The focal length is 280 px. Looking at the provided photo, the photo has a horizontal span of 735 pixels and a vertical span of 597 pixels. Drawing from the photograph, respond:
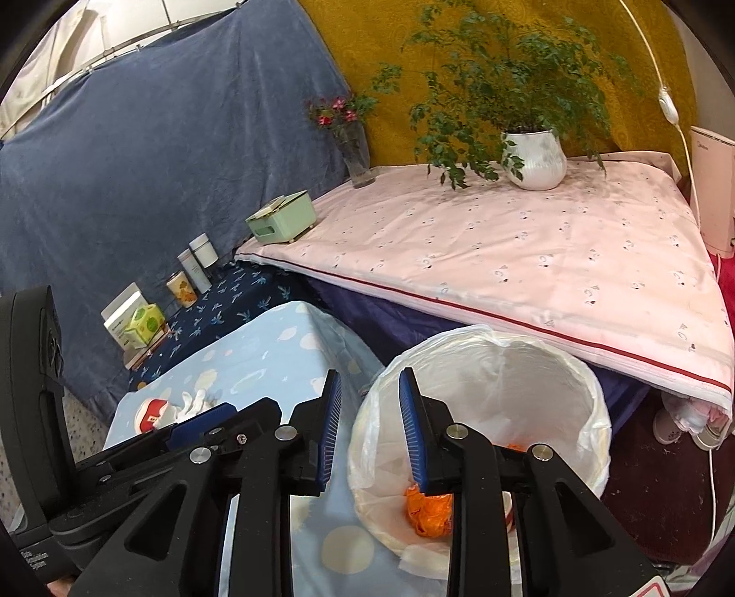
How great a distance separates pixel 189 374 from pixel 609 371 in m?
0.705

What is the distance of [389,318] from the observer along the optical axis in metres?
0.816

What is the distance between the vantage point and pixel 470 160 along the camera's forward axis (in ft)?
1.783

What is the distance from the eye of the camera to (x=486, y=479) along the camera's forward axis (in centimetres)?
5.8

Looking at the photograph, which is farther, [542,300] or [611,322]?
[542,300]

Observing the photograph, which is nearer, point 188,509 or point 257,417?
point 188,509

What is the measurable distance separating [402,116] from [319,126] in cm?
39.2

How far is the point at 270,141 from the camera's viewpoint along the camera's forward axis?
994 millimetres

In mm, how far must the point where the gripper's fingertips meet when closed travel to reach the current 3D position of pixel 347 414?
250

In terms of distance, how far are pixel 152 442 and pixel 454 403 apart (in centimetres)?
35.1

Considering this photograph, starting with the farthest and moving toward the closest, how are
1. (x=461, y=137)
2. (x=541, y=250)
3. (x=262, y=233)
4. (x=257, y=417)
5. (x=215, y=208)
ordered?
1. (x=215, y=208)
2. (x=262, y=233)
3. (x=461, y=137)
4. (x=541, y=250)
5. (x=257, y=417)

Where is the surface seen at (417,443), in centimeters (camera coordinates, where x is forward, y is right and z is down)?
(7.9, 1.5, 4.1)

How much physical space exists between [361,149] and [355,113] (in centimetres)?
18.1

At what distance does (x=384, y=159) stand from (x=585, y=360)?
117.7cm

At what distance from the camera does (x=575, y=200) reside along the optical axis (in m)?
0.430

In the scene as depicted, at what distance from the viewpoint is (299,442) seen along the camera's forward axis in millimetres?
76

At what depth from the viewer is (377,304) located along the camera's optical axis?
0.810 metres

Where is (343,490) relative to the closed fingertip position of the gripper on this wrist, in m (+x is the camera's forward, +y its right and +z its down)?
(0.105, -0.026, 0.138)

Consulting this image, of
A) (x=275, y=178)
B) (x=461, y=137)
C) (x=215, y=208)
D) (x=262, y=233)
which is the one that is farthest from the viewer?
(x=275, y=178)

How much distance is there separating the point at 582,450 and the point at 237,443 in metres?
0.256

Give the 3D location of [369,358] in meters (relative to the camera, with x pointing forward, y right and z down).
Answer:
(0.708, -0.001, 0.125)

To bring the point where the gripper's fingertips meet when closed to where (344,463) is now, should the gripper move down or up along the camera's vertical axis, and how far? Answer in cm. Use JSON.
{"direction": "down", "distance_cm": 12.1}

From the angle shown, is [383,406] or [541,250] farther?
[541,250]

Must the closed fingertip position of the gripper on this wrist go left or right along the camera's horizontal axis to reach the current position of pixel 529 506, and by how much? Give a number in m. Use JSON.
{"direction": "right", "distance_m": 0.042}

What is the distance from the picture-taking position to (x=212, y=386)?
449 mm

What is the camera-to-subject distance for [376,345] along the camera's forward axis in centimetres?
93.8

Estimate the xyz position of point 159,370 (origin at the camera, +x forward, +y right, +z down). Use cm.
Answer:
(65.6, -61.8, 18.0)
